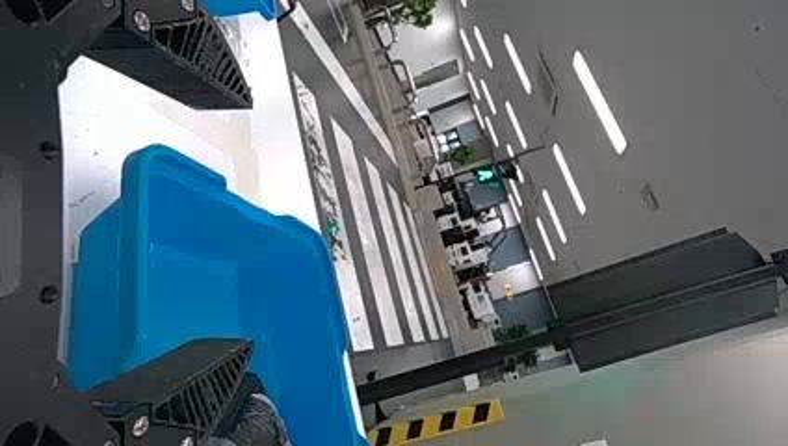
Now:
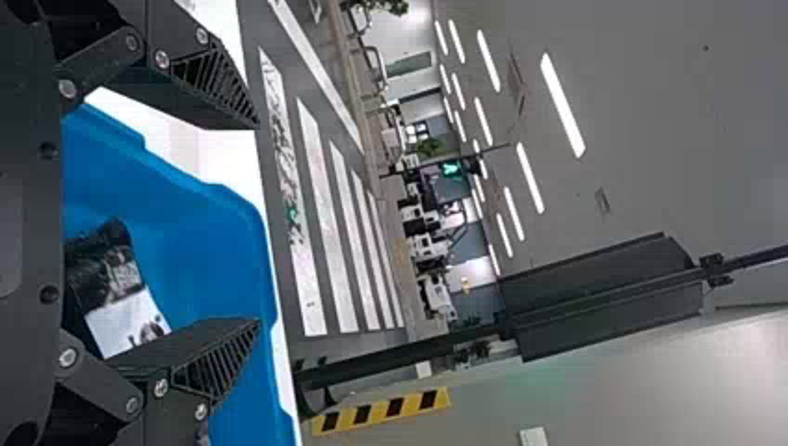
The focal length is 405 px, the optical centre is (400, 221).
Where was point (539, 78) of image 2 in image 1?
[572, 76]
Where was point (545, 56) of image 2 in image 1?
[577, 54]
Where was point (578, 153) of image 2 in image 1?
[620, 149]
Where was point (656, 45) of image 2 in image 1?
[699, 30]
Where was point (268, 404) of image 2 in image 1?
[347, 432]
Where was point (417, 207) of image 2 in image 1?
[453, 215]
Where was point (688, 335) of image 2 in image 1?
[763, 337]
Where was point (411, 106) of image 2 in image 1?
[441, 116]
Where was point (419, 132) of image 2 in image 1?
[450, 141]
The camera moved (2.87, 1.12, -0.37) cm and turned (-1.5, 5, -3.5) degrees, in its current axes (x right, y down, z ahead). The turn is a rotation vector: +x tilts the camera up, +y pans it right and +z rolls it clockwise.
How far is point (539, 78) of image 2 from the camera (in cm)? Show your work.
In image 1: (572, 76)
Lens distortion: small
With the camera's turn undone = (572, 76) rotated by (1.5, -5, 3.5) degrees = (542, 78)
Disparity in x = 542 − 539 = 3 px, too small to triangulate
Depth by eye ≈ 505.9 cm
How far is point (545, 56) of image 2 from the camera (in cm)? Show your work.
In image 1: (577, 54)
Lens distortion: small
With the camera's turn undone = (577, 54) rotated by (1.5, -5, 3.5) degrees = (548, 57)
Disparity in x = 548 − 545 = 3 px, too small to triangulate
Depth by eye ≈ 469.1 cm
